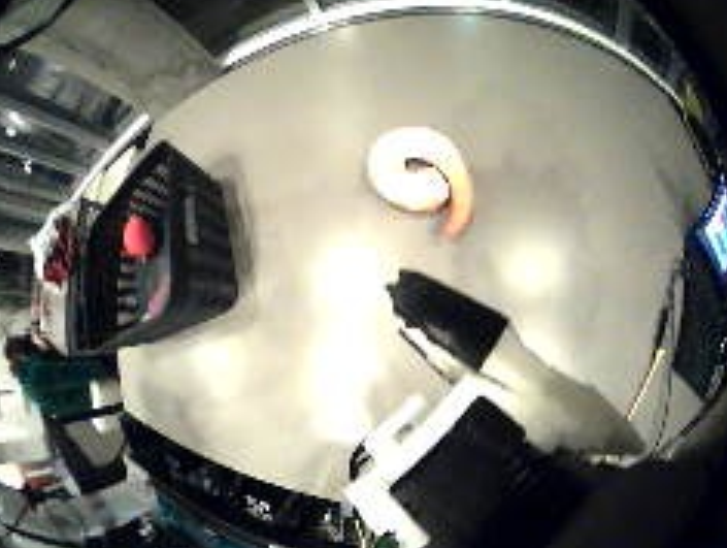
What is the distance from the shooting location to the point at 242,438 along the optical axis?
29.6 centimetres

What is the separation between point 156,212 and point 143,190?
0.255ft

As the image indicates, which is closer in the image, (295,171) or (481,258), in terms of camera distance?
(481,258)

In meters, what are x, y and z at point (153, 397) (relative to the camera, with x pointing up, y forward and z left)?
(-0.281, 0.349, 0.471)

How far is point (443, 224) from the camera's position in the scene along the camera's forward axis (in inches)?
11.48

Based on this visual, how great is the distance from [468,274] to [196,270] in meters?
0.340

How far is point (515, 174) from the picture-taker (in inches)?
11.10

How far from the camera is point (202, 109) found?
17.62 inches

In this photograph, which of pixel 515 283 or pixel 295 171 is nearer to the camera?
pixel 515 283

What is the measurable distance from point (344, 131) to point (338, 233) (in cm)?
17.4

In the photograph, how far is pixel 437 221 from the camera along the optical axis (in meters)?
0.293

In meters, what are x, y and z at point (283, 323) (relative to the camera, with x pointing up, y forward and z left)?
(-0.070, 0.313, 0.113)

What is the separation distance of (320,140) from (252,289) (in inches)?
10.39

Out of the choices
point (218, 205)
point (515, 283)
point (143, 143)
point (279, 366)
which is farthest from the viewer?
point (143, 143)

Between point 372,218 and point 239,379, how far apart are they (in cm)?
31.8

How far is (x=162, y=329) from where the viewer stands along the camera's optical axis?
0.912 ft

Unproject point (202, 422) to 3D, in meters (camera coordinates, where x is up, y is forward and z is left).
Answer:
(-0.277, 0.314, 0.291)

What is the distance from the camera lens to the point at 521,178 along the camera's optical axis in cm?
27.9

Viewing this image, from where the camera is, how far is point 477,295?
0.889 ft

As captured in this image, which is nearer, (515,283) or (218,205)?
(515,283)

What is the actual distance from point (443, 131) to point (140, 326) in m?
0.497

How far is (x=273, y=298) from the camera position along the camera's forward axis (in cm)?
32.1

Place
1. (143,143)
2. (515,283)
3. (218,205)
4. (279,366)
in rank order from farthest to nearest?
(143,143) → (218,205) → (279,366) → (515,283)
